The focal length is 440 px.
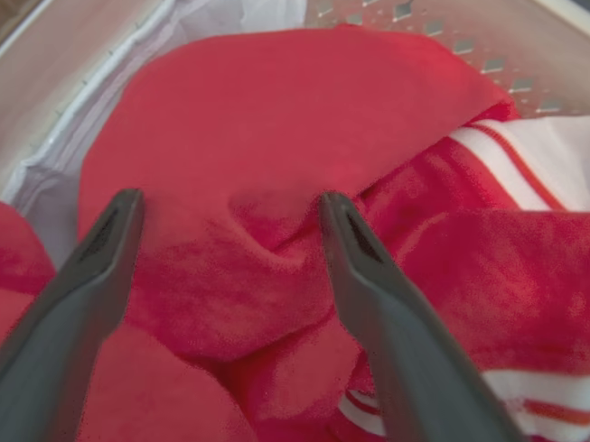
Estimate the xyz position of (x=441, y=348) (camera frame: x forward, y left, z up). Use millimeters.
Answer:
(74, -23, -20)

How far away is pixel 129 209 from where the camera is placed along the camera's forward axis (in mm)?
97

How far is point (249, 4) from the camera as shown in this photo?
6.47 inches

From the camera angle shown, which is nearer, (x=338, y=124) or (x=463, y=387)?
(x=463, y=387)

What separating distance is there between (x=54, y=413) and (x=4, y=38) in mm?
109

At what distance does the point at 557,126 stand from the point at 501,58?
0.038 meters

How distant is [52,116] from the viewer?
0.144 meters

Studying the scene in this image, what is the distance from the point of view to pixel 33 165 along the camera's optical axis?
137 mm

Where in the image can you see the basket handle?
[544, 5]

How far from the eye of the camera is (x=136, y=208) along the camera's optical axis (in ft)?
0.328

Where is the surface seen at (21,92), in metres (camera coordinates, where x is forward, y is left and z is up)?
(0.128, 0.088, 0.042)

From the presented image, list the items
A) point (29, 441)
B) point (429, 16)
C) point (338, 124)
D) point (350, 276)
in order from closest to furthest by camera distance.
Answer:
point (29, 441)
point (350, 276)
point (338, 124)
point (429, 16)

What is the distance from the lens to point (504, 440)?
6.3cm

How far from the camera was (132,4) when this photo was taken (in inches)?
5.77

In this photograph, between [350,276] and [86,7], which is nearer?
[350,276]

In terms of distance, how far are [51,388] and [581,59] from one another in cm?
17.3

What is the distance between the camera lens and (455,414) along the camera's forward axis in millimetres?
66

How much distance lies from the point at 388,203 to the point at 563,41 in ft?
0.261
